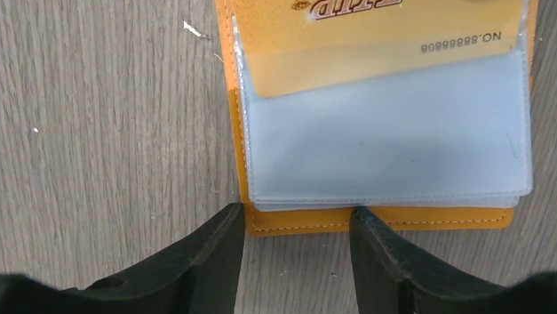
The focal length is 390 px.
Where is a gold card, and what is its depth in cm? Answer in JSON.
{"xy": [353, 14], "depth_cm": 11.5}
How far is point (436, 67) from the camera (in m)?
0.121
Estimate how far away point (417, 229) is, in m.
0.147
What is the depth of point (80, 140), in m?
0.144
